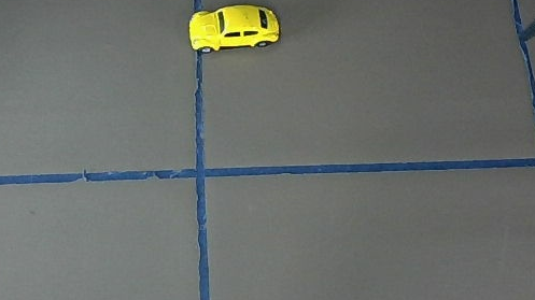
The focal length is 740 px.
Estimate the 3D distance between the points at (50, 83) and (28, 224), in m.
0.17
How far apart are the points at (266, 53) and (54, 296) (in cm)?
36.2
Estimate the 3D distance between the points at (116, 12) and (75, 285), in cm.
32.8
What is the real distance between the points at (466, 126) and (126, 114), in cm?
39.8
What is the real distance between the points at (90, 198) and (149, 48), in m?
0.19
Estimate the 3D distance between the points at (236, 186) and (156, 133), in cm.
11.0
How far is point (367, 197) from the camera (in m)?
0.83
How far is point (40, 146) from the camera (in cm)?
84.0
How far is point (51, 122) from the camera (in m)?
0.85
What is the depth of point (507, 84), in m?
0.89
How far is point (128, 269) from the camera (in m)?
0.79
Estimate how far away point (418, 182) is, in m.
0.84
